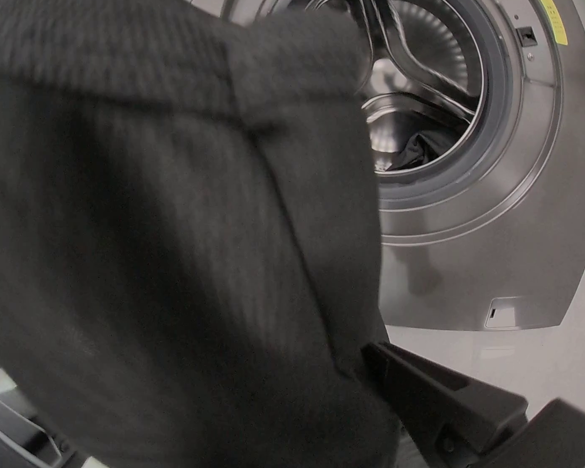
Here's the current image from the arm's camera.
The point at (x=414, y=95) and the point at (x=377, y=109): which of them is farther from the lens?
point at (x=377, y=109)

Which is closer to where the photo was taken from, the point at (x=379, y=51) or the point at (x=371, y=108)?
point at (x=379, y=51)

What's the z-distance of the point at (x=401, y=265) from the camera in cm? No need to be exact. Just the number.
35

What distance is the point at (x=416, y=173) from the camera at in cm? No need to be exact. Just the number.
31

what is distance of the point at (x=421, y=204) to the camera
Use cm. No need to be exact. Just the number.
28

What distance separates the point at (x=416, y=173) from the point at (x=414, y=95) in cm? No need to be exact. Just the number.
25

